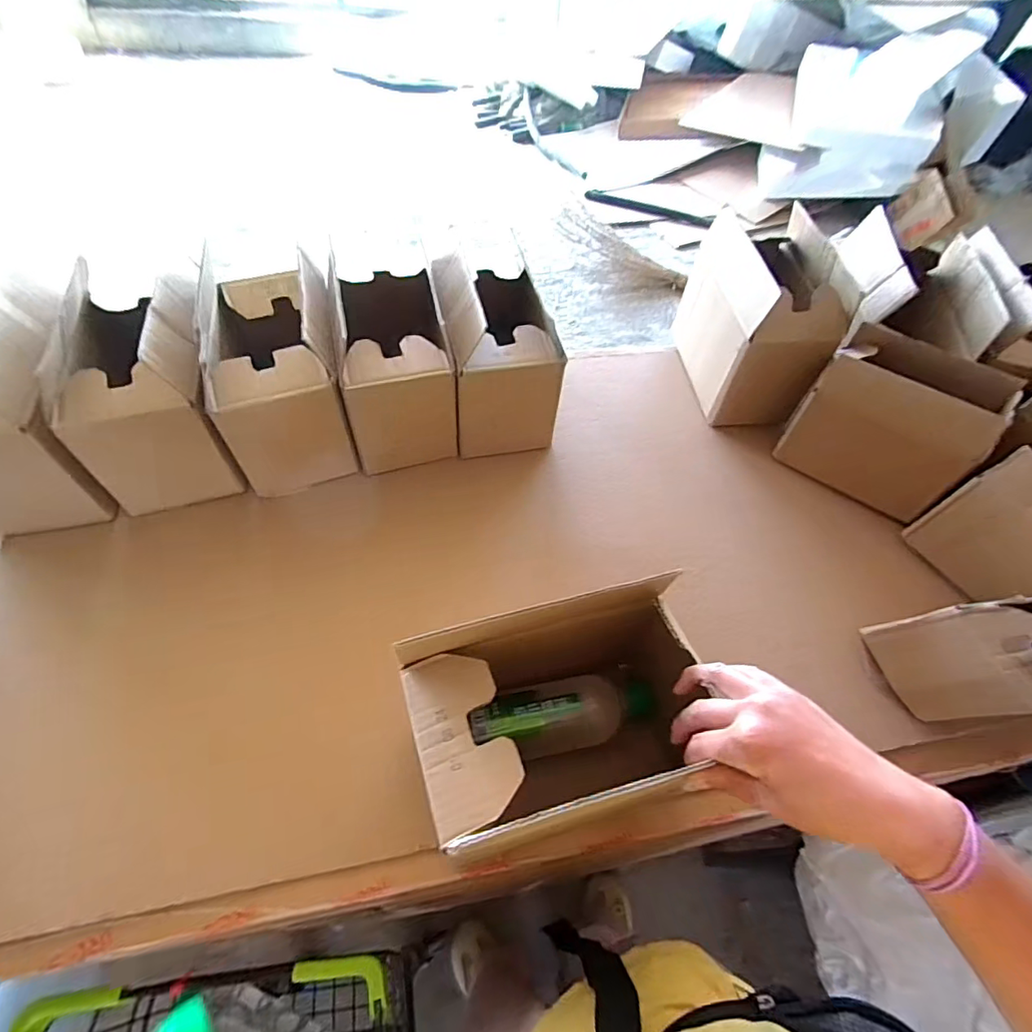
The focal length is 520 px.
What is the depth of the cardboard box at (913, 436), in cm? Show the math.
Edges: (817, 379), (984, 462)
Real span ≈ 24.6 cm
Span in pixels = √((984 - 817)² + (462 - 379)²) = 186 px
Depth = focal length × real span / span in pixels = 520 × 24.6 / 186 = 68.8 cm
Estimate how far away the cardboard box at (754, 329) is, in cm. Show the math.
Edges: (729, 210), (729, 427)
Real span ≈ 32.2 cm
Span in pixels = 427 - 210 = 217 px
Depth = focal length × real span / span in pixels = 520 × 32.2 / 217 = 77.2 cm
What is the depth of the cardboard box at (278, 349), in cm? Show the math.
Edges: (243, 233), (288, 495)
Real span ≈ 33.4 cm
Span in pixels = √((288 - 243)² + (495 - 233)²) = 266 px
Depth = focal length × real span / span in pixels = 520 × 33.4 / 266 = 65.3 cm
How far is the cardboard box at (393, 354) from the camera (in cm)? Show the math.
Edges: (382, 235), (407, 467)
Real span ≈ 31.5 cm
Span in pixels = √((407 - 382)² + (467 - 235)²) = 233 px
Depth = focal length × real span / span in pixels = 520 × 31.5 / 233 = 70.3 cm
